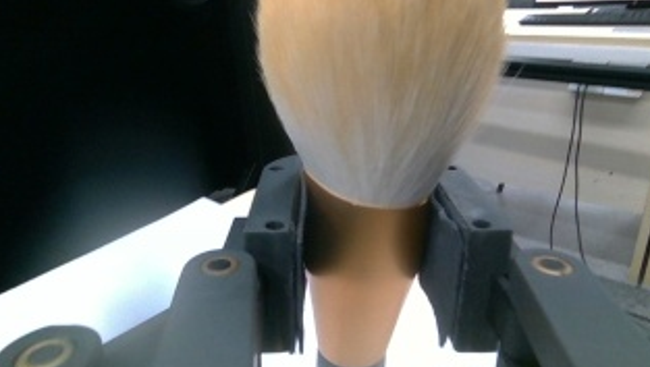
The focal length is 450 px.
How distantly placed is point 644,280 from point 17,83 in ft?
6.002

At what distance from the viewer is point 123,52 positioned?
1293 millimetres

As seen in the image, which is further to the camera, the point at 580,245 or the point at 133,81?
the point at 580,245

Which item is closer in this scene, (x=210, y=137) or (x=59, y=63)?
(x=59, y=63)

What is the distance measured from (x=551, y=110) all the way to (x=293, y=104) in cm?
141.6

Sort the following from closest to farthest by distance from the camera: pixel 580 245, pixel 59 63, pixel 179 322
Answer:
pixel 179 322, pixel 59 63, pixel 580 245

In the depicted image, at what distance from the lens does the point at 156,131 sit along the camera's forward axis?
4.730 ft

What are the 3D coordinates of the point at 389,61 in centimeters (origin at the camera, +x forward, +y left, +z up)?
(6.5, -0.9, 1.8)

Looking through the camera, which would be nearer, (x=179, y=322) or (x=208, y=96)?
(x=179, y=322)

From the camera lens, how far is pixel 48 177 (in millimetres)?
1217

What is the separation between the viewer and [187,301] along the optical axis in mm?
62

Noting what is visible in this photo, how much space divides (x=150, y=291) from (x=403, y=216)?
44.8 centimetres

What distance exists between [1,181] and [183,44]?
65.6cm

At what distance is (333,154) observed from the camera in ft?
0.253

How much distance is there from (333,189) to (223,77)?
5.263 feet

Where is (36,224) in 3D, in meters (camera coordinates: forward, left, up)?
(1.226, 0.791, -0.113)

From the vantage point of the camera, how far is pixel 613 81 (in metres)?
0.868

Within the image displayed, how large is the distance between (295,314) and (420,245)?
0.100 feet

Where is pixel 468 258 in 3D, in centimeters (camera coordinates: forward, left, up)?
(7.5, -2.4, -1.2)

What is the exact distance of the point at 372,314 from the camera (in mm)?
106

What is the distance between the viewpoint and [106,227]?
1.394 m

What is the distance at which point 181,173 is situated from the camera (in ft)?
5.090

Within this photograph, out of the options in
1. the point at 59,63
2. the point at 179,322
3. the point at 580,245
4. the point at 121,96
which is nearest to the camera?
the point at 179,322
